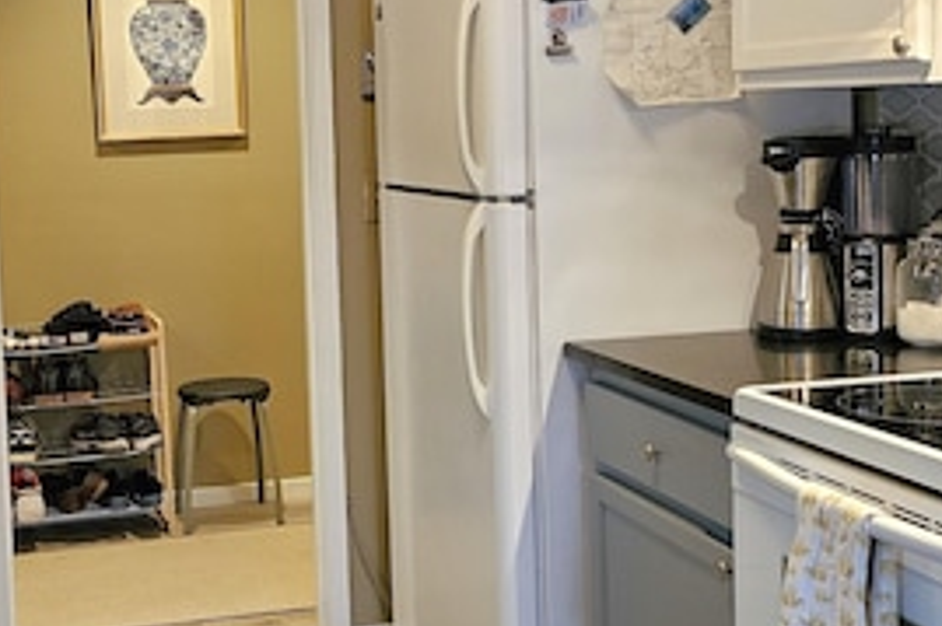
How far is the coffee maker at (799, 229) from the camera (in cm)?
292.0
